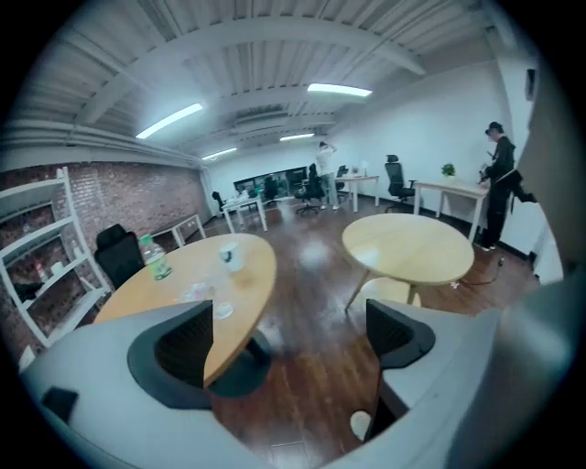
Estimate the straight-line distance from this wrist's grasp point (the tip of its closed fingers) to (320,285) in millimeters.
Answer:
1296

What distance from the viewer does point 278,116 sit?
2952 mm

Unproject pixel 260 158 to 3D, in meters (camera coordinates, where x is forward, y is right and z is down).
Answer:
(5.050, -1.266, -2.982)

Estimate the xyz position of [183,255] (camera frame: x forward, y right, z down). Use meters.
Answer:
(0.707, -0.658, 0.130)

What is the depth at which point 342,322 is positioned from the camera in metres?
0.893

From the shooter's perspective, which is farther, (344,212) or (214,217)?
(214,217)

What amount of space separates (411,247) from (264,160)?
575.3 cm

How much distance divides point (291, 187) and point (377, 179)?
3.644m

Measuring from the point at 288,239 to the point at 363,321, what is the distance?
5.586ft

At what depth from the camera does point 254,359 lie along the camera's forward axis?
0.681 meters

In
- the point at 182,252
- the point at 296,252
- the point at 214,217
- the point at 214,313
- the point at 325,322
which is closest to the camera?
the point at 214,313

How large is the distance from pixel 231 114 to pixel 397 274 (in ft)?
13.919

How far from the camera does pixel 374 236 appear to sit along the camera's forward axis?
573mm

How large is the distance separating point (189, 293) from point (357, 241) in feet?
2.275

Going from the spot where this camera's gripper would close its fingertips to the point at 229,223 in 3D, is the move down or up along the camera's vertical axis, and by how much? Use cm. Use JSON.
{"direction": "up", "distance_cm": 27.4}

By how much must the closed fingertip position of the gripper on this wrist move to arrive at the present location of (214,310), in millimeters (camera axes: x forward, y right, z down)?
(211, -220, 159)

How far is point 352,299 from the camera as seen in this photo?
2.888ft

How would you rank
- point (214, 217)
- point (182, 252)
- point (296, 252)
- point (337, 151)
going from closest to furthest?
point (182, 252) → point (296, 252) → point (337, 151) → point (214, 217)

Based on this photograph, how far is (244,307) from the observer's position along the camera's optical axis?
1.068 ft

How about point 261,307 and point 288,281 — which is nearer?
point 261,307

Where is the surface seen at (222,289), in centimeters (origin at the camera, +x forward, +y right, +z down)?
(40.3, -22.4, 18.0)

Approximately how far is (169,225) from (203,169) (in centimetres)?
360.1

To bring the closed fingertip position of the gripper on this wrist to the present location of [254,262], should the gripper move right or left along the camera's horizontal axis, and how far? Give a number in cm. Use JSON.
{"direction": "left", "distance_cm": 15.6}

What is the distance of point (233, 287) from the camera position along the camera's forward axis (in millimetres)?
404

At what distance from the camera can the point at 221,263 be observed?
554mm

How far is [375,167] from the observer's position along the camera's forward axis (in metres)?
3.216
